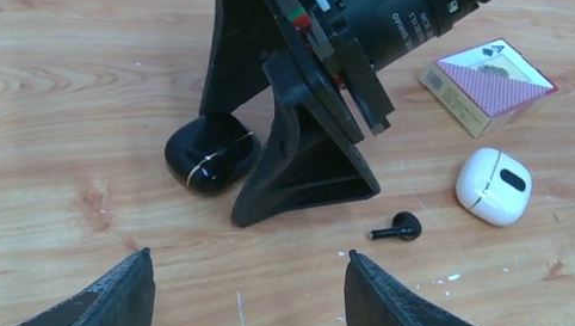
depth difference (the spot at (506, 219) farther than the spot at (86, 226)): 0.067 m
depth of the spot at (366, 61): 0.218 m
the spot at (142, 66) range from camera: 0.346 m
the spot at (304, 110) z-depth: 0.208 m
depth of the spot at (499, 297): 0.305 m
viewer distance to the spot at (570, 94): 0.462 m
